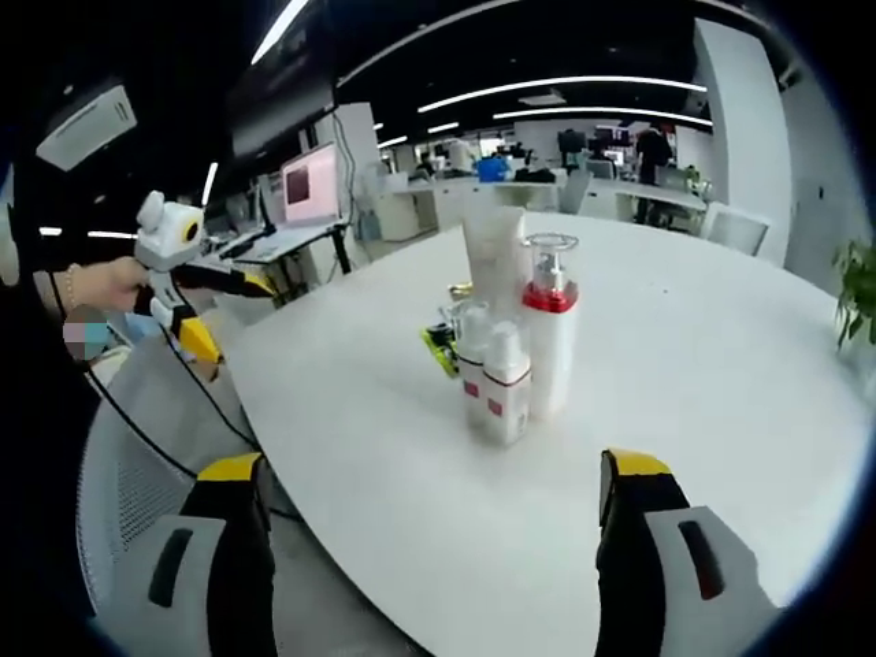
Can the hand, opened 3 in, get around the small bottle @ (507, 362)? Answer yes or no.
yes
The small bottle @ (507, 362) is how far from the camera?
19.2 cm.
